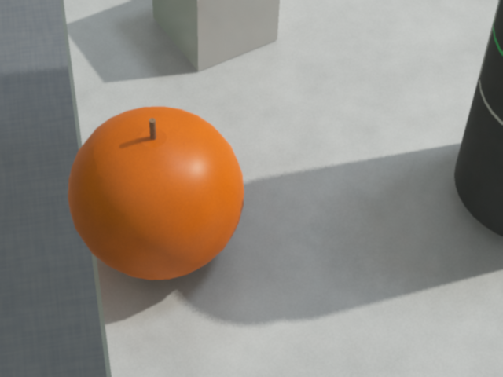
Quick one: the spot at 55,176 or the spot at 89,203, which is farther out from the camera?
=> the spot at 55,176
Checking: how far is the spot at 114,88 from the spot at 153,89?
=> 0.020 m
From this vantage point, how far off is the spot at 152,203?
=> 0.420 m
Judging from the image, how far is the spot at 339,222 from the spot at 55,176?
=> 0.856 m
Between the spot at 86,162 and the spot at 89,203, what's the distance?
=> 0.017 m
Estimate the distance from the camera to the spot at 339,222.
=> 0.492 m
